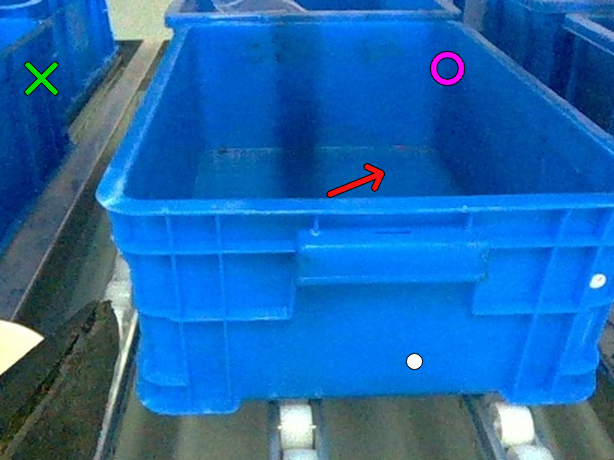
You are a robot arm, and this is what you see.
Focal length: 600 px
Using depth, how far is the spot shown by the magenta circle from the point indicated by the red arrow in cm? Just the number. 14.5
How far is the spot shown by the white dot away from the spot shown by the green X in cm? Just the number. 52.6
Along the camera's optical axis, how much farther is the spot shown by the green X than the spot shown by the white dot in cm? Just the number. 27.2
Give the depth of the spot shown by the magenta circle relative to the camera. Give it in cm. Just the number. 70.9
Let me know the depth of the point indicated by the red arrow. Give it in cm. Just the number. 73.5
